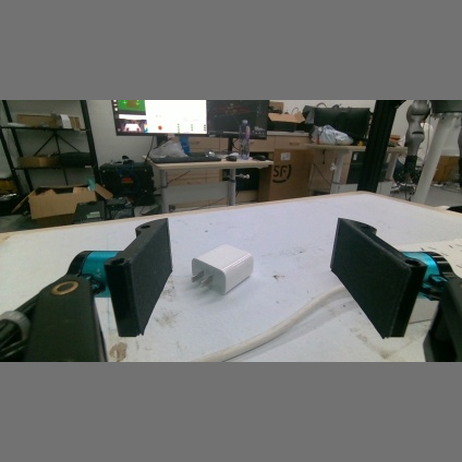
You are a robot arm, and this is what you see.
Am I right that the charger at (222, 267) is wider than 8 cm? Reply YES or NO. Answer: NO
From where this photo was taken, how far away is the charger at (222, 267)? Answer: Roughly 22.8 cm from the viewpoint.
